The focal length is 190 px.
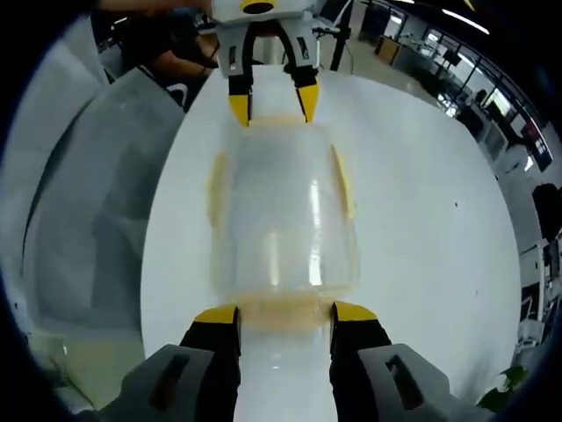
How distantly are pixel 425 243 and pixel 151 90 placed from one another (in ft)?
1.882

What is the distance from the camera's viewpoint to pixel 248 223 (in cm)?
18.7

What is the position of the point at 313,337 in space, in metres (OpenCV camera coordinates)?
(0.034, 0.143, 0.183)

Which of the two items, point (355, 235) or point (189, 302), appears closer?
point (189, 302)

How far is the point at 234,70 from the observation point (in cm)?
14.2

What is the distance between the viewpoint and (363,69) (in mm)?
2211

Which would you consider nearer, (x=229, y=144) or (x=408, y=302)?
(x=408, y=302)

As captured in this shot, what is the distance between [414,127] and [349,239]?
42.2cm

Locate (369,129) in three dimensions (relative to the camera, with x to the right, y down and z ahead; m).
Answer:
(0.181, -0.184, 0.337)

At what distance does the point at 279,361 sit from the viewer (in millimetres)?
168

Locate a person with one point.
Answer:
(167, 44)

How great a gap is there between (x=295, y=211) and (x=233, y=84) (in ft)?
0.496

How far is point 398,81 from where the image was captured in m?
2.292

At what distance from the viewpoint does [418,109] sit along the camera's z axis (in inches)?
17.72

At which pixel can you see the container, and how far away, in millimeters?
(283, 211), 189 millimeters

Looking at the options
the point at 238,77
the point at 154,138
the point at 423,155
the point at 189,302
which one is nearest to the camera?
the point at 238,77

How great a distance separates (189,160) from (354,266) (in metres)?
0.292

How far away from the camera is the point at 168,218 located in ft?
0.734

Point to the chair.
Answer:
[88, 202]

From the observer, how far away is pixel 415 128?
38.1 centimetres
